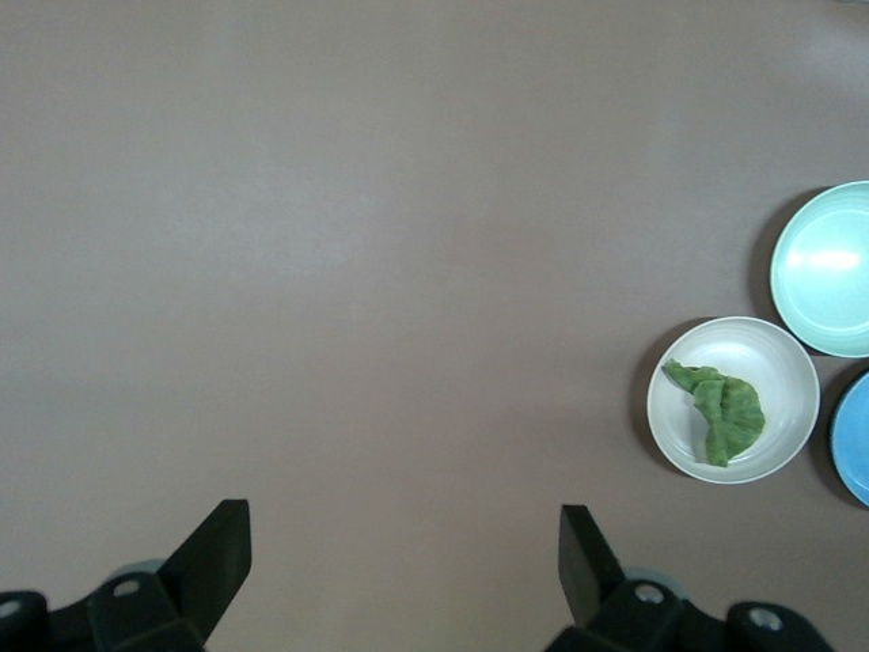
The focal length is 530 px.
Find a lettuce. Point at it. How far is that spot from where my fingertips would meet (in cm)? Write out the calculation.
Where the fingertips would meet: pixel (405, 530), depth ~ 16.4 cm
Lettuce: pixel (723, 412), depth ~ 61.0 cm
Forward = object depth - fingertip depth = 61.0 - 16.4 = 44.6 cm
Right of the fingertips ~ 34.2 cm
Down from the fingertips ~ 3.1 cm
Distance = sqrt(forward**2 + right**2 + down**2) = sqrt(44.6**2 + 34.2**2 + 3.1**2) = 56.3 cm
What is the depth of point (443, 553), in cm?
66.1
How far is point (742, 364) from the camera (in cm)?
62.0
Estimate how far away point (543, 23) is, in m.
0.594
